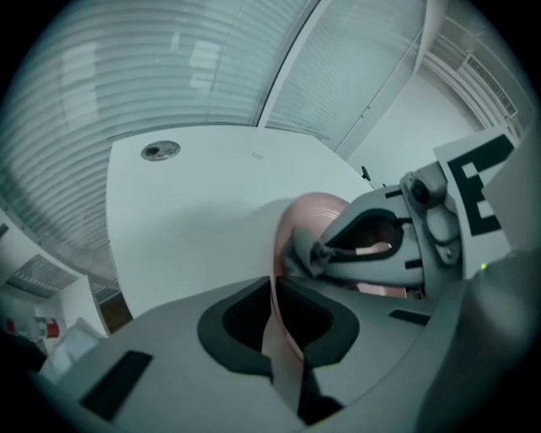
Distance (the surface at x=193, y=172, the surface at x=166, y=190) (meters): 0.046
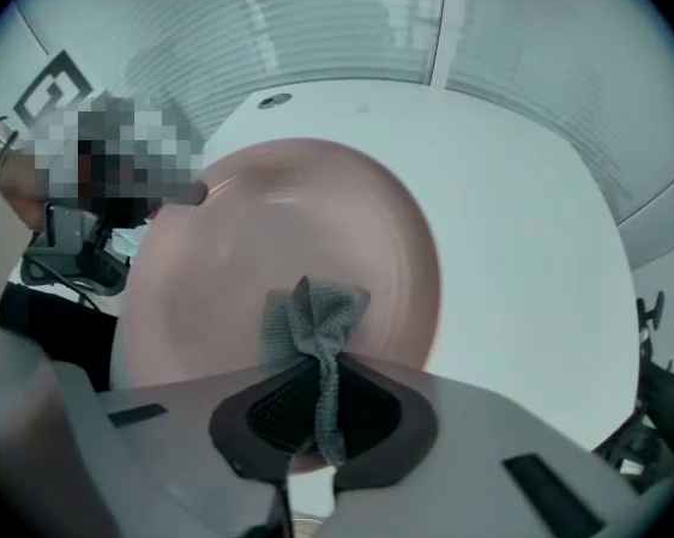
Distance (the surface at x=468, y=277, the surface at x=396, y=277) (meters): 0.060
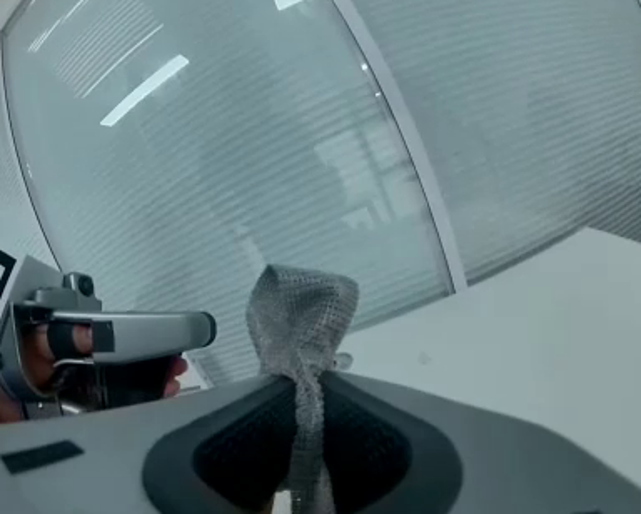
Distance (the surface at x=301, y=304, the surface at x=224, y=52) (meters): 0.583
